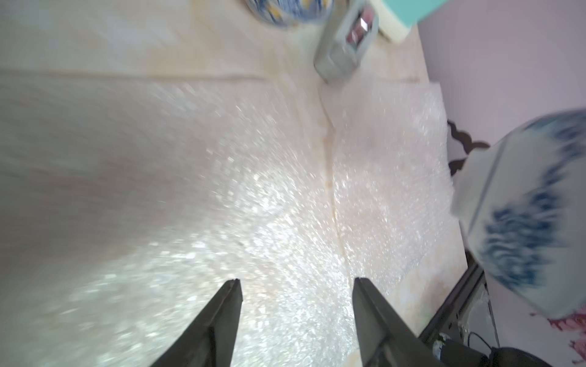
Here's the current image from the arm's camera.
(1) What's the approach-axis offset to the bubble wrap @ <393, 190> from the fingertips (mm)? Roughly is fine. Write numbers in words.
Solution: Two hundred thirty-five millimetres
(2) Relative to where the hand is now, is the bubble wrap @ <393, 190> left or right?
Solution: Right
